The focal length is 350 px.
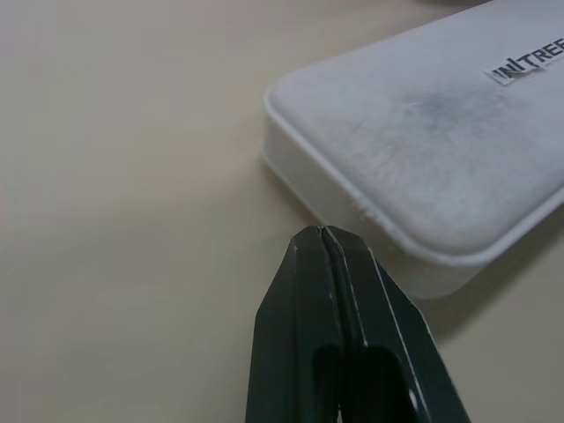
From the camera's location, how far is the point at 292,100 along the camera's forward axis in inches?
4.31

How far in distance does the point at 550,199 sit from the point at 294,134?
0.075 meters

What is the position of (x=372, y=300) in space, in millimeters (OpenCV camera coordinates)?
(16, 16, 63)

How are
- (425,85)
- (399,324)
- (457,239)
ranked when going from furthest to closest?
(425,85)
(457,239)
(399,324)

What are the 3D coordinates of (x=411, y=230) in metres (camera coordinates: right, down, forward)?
(0.032, 0.004, 0.086)

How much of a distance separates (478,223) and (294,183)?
56 mm

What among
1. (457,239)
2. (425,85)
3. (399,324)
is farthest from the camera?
(425,85)

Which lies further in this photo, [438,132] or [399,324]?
[438,132]

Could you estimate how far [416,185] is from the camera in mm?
92

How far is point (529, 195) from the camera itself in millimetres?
94

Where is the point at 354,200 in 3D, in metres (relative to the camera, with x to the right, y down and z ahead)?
(0.020, -0.003, 0.094)

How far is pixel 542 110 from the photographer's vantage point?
0.373 ft

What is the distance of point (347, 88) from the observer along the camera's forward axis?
11.3 cm

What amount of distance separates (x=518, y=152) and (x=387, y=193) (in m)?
0.046

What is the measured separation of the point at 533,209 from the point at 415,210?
0.117 feet

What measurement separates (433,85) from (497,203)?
0.162 ft

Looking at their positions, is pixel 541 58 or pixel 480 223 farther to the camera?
pixel 541 58

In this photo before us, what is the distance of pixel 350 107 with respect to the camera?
10.8cm

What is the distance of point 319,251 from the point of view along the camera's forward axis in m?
0.074

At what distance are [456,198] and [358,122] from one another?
0.036m

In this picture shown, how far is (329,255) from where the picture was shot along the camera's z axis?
0.244 feet

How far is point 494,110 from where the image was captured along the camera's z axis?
113 mm

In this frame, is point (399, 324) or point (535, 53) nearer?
point (399, 324)
